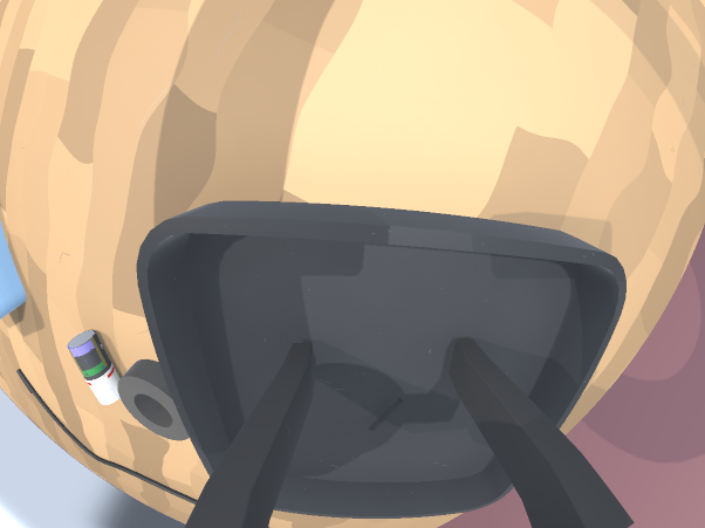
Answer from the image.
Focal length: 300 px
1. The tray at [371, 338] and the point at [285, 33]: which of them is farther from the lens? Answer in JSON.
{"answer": "tray at [371, 338]"}
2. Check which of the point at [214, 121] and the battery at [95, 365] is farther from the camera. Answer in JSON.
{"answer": "battery at [95, 365]"}
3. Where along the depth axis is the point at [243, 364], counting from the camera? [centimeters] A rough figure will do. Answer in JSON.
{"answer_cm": 15}
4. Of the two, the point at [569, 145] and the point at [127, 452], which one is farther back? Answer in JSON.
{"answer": "point at [127, 452]"}
